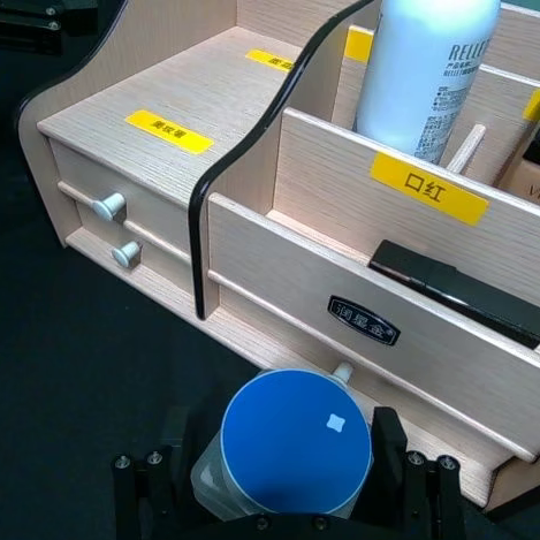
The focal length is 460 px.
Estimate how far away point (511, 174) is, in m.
0.200
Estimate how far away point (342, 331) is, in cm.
19.2
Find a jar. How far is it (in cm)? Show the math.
Position in the image: (297, 440)
Edges: (207, 445), (371, 440)
Size in the image = √((371 - 207)² + (445 - 440)²) = 164 px
Real size ≈ 6.2 cm
Depth = focal length × real size / size in the image = 460 × 6.2 / 164 = 17.4 cm
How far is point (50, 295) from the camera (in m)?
0.260
